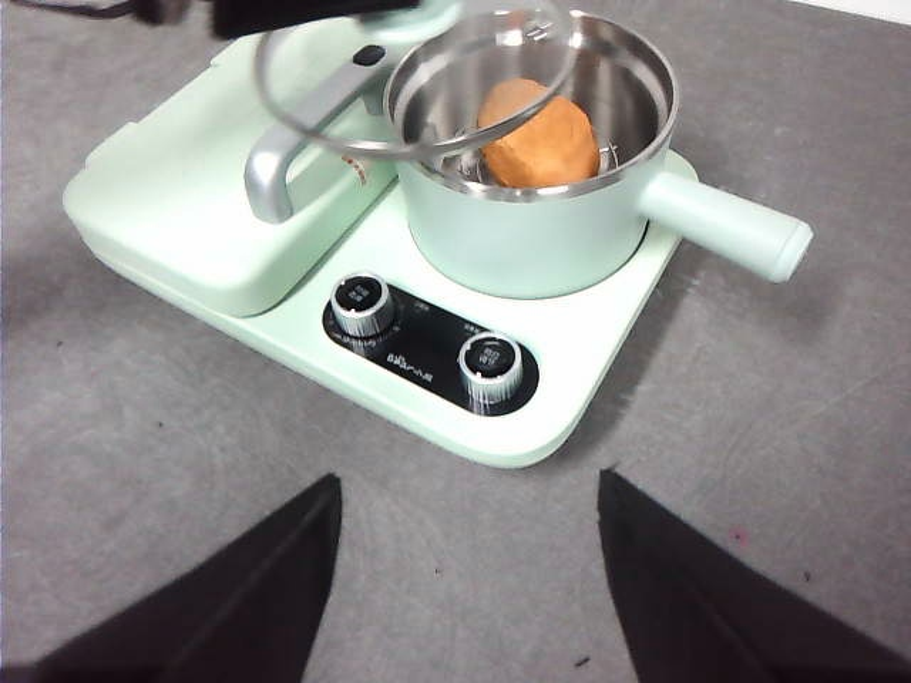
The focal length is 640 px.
Please give the horizontal and the vertical move that line up the jaws with the orange-brown potato at (538, 133). In centimetres, please. Roughly is fine. Digits only. Count right and down as positive.
=> [4, -5]
how much further does the gripper need to advance to be level with the orange-brown potato at (538, 133)
In centimetres, please. Roughly is fine. Digits only.
=> 25
